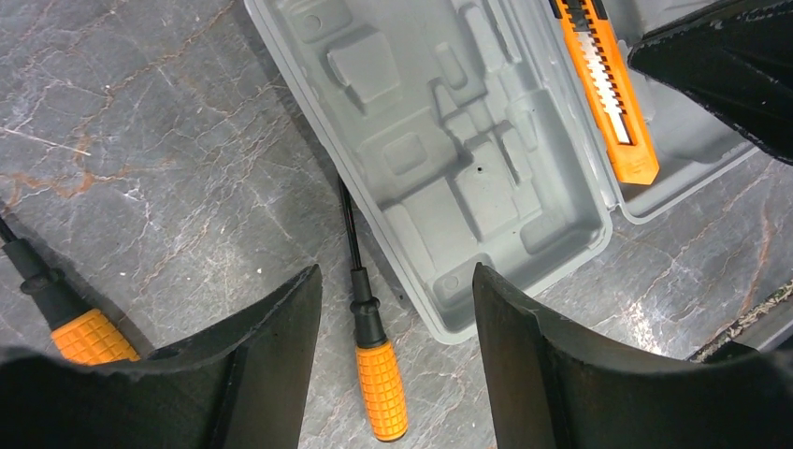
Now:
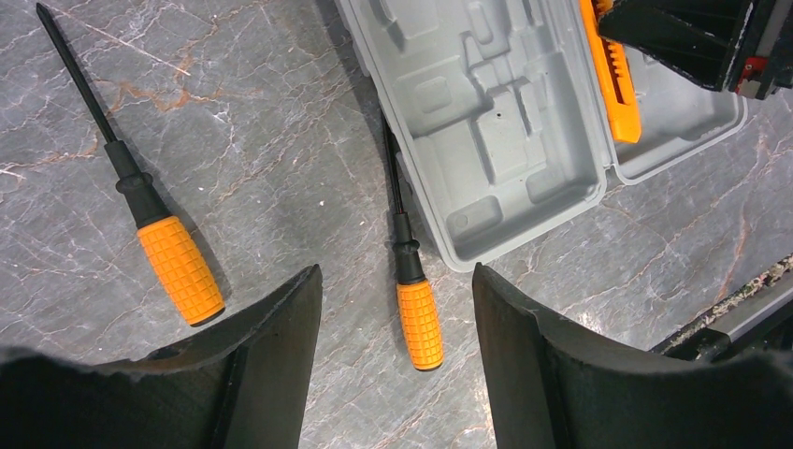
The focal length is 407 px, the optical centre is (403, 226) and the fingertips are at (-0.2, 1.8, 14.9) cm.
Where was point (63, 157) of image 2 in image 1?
out of view
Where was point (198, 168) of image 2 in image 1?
[116, 253]
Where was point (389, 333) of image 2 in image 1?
[354, 398]
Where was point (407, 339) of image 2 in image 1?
[367, 407]
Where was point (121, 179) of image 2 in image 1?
[26, 280]
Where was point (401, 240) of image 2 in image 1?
[359, 300]
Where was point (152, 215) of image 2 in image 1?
[67, 314]
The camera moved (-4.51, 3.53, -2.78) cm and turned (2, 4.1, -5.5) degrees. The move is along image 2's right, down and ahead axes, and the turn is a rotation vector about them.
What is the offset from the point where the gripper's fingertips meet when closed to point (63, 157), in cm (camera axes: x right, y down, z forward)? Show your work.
In image 1: out of view, so can't triangulate
Depth by eye ≈ 19.1 cm
Right of the camera ≈ -16.2 cm
Down from the camera ≈ -3.3 cm
From the fingertips = (right, down, depth) − fingertips = (-16.2, -3.3, 19.1) − (-0.2, 1.8, 14.9) = (-16.0, -5.1, 4.2) cm
Between the fingers? no
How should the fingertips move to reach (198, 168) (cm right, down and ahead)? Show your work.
In image 1: (116, 253)
Lens distortion: small
Corrected for the turn = (116, 253) rotated by (-2, -4.1, 5.5) degrees = (67, 238)
Shift in x = 67 − 198 = -131 px
Pixels from centre = 67 − 403 = -336 px
Depth = (focal length × move right − pixels from centre × move ahead) ÷ shift = (407 × (-4.51) − (-336) × (-2.78)) ÷ (-131) = (-1835.57 − 934.08) ÷ (-131) = -2769.65 ÷ (-131) = 21.1 cm
Right of the camera = (x − centre x) × depth ÷ focal length = (198 − 403) × 21.1 ÷ 407 = -10.6 cm
Down from the camera = (y − centre y) × depth ÷ focal length = (168 − 226) × 21.1 ÷ 407 = -3.0 cm
From the fingertips = (right, down, depth) − fingertips = (-10.6, -3.0, 21.1) − (-0.2, 1.8, 14.9) = (-10.4, -4.8, 6.2) cm
Between the fingers? no
